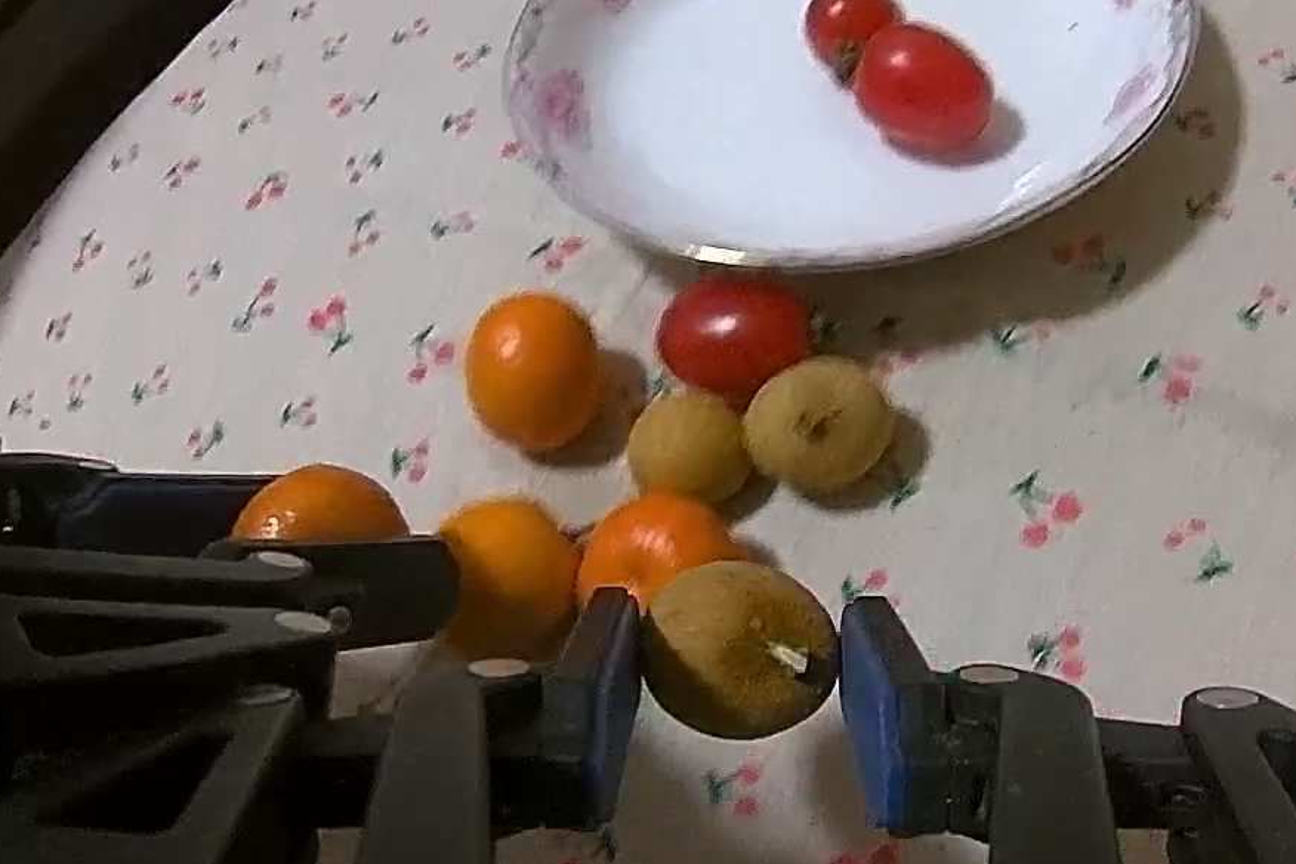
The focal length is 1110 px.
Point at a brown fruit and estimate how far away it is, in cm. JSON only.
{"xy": [743, 647], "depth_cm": 13.9}
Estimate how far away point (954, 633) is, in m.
0.216
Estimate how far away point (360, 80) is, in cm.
36.0
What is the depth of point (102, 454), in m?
0.291
